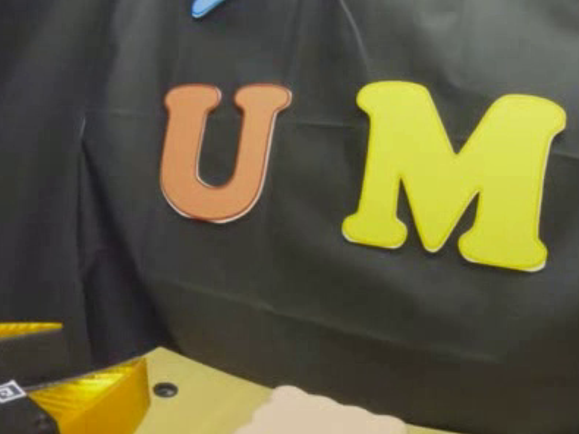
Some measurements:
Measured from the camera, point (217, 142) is 103.8 centimeters away.
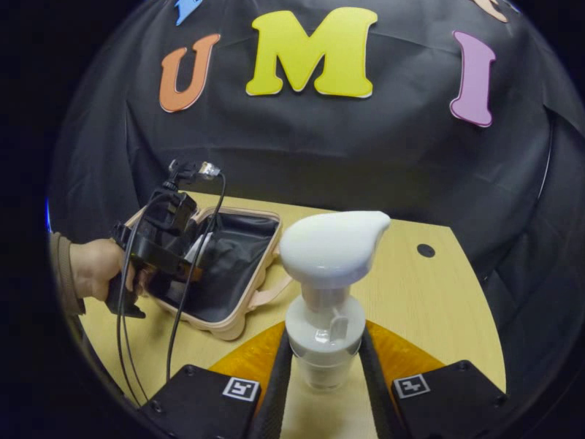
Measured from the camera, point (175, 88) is 69.9 centimeters away.
